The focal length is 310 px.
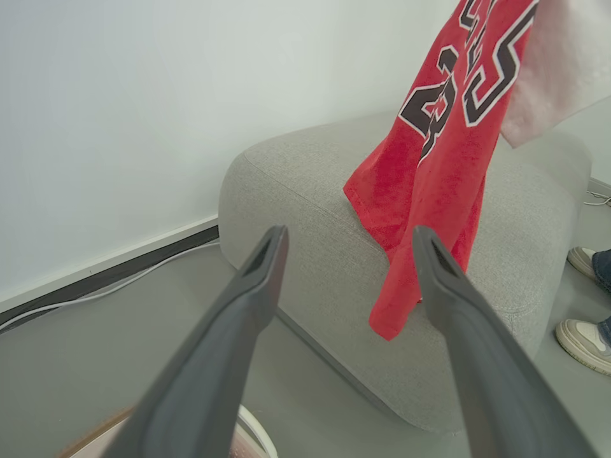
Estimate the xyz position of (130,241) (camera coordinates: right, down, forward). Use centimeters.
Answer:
(-33.9, 2.4, 63.8)

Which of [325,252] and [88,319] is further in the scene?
[88,319]

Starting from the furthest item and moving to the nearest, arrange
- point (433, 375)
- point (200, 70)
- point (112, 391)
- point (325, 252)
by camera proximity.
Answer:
point (200, 70)
point (112, 391)
point (325, 252)
point (433, 375)

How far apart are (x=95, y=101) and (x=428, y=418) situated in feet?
2.089

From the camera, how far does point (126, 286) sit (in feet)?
2.079

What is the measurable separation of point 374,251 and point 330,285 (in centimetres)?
8.1

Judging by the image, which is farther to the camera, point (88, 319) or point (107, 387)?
point (88, 319)

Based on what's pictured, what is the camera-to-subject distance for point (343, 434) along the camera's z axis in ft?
1.522

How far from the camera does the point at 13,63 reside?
389 mm

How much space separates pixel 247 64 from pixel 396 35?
20.80 inches

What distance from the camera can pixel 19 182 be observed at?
46.0cm

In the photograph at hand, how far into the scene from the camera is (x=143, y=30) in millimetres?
465

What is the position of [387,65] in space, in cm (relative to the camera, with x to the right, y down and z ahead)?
(25.3, -50.9, 92.4)

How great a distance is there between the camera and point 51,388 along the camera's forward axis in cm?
47.6

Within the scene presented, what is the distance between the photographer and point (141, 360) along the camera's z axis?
0.526 meters

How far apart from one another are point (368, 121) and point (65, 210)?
564 mm

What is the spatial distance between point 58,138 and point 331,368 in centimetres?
55.4

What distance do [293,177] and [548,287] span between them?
0.365 metres

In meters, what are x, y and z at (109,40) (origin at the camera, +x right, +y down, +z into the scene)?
(-0.277, -0.266, 0.444)

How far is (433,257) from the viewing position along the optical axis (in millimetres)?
92

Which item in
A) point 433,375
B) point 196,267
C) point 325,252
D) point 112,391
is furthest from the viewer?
point 196,267

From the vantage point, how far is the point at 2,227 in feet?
1.553

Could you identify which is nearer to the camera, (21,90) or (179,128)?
(21,90)
